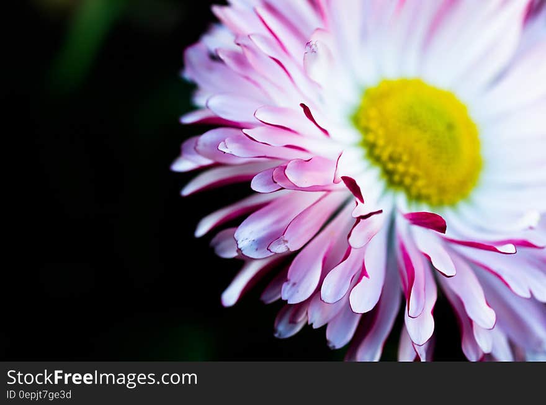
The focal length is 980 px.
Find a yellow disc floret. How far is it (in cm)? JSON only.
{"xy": [420, 141], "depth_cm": 8.3}
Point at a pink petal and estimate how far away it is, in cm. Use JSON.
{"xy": [412, 272], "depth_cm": 7.2}
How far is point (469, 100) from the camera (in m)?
0.091
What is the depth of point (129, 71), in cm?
9.5
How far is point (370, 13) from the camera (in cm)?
8.4
